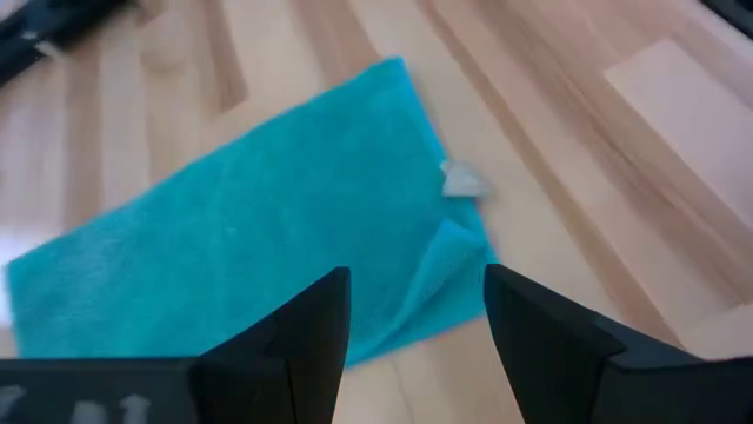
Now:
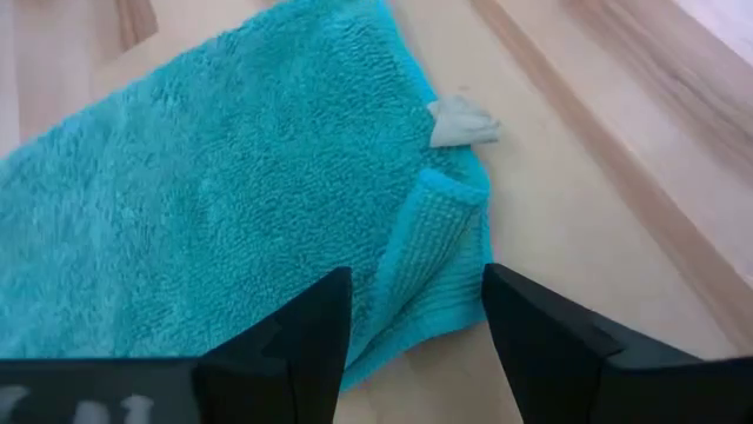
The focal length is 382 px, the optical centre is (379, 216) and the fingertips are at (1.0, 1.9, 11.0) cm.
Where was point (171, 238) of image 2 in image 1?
[259, 253]
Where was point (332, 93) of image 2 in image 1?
[375, 153]
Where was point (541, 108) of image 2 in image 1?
[520, 169]
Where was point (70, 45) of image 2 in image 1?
[183, 105]
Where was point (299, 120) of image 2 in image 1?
[352, 171]
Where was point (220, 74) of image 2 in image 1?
[296, 137]
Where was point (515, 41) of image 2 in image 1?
[505, 118]
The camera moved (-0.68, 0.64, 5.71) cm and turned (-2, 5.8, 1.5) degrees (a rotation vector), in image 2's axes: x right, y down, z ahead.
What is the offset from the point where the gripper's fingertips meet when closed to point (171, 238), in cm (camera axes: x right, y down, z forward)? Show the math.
Same point in image 1: (259, 253)
Lens distortion: small
Corrected for the turn = (259, 253) rotated by (2, -5.8, -1.5) degrees = (216, 244)
Disparity in x = 216 - 171 = 45 px
Pixels from centre = 216 - 379 = -163 px
Depth = (focal length · move right - pixels from centre · move ahead) / disparity = (382 · (-0.68) - (-163) · 5.71) / 45 = (-259.76 - (-930.73)) / 45 = 670.97 / 45 = 14.9 cm
Right of the camera = (x - centre x) · depth / focal length = (171 - 379) · 14.9 / 382 = -8.1 cm
Down from the camera = (y - centre y) · depth / focal length = (238 - 216) · 14.9 / 382 = 0.9 cm
Offset = (right, down, depth) - fingertips = (-8.1, 0.9, 14.9) - (1.0, 1.9, 11.0) = (-9.1, -1.0, 3.9) cm
If I closed now, would that point be between the fingertips? no
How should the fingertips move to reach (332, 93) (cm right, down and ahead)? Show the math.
Same point in image 1: (375, 153)
Lens distortion: small
Corrected for the turn = (375, 153) rotated by (2, -5.8, -1.5) degrees = (334, 139)
Disparity in y = 139 - 93 = 46 px
Pixels from centre = 139 - 216 = -77 px
Depth = (focal length · move down - pixels from centre · move ahead) / disparity = (382 · 0.64 - (-77) · 5.71) / 46 = (244.48 - (-439.67)) / 46 = 684.15 / 46 = 14.9 cm
Right of the camera = (x - centre x) · depth / focal length = (332 - 379) · 14.9 / 382 = -1.8 cm
Down from the camera = (y - centre y) · depth / focal length = (93 - 216) · 14.9 / 382 = -4.8 cm
Offset = (right, down, depth) - fingertips = (-1.8, -4.8, 14.9) - (1.0, 1.9, 11.0) = (-2.8, -6.7, 3.9) cm
If I closed now, would that point be between the fingertips? no
